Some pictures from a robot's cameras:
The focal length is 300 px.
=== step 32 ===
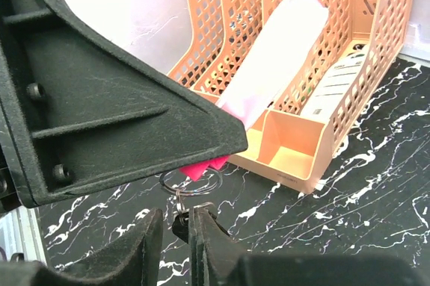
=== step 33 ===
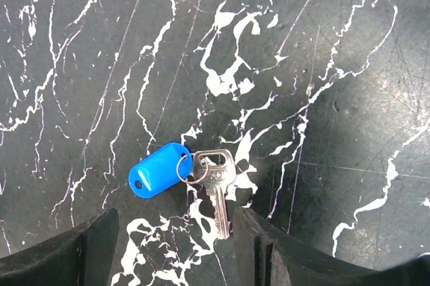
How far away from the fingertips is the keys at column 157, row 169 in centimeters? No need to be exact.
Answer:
About 3 cm.
